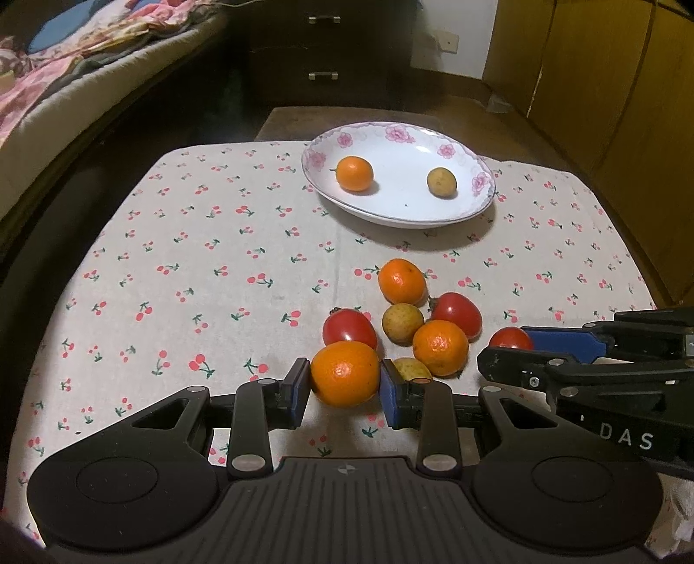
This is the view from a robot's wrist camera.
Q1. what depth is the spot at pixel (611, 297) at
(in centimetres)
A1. 23.9 cm

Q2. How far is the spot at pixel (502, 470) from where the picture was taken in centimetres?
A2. 5.4 cm

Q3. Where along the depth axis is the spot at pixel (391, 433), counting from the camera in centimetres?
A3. 17.4 cm

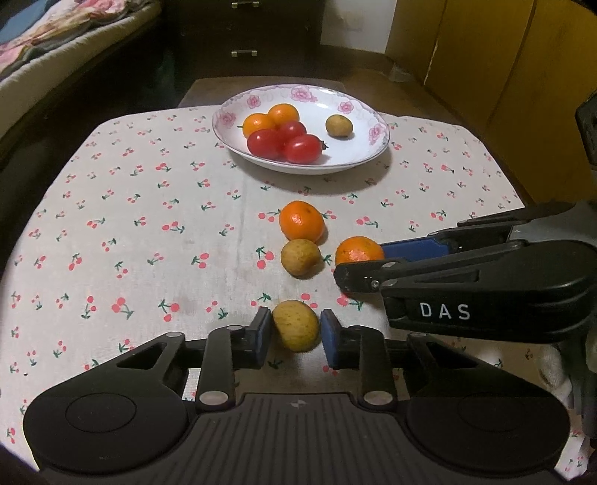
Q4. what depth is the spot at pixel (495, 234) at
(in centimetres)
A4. 13.2 cm

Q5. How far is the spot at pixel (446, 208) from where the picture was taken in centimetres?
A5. 25.4 cm

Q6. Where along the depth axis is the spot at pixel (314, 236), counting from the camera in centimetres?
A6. 20.2 cm

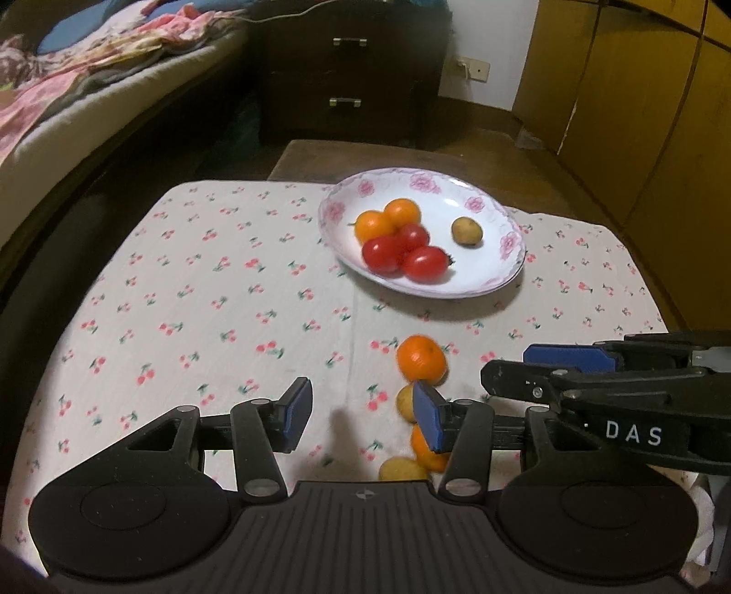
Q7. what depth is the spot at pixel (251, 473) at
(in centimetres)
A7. 6.5 cm

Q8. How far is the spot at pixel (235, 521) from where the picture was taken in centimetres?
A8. 5.1 cm

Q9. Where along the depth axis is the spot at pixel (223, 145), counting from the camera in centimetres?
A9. 80.7 cm

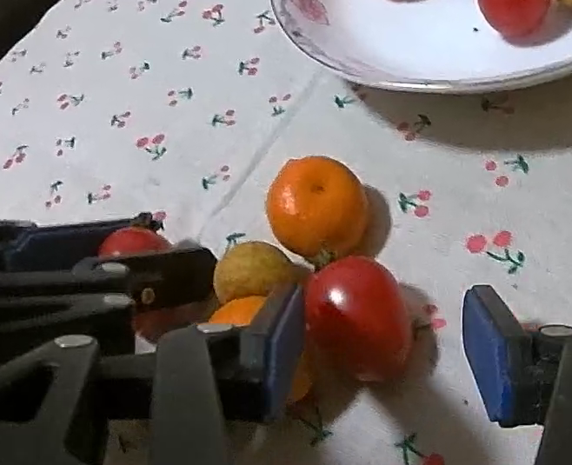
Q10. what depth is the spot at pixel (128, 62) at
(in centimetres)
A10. 33.4 cm

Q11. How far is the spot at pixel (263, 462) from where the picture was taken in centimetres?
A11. 18.9 cm

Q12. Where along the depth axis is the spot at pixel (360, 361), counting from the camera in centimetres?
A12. 17.6 cm

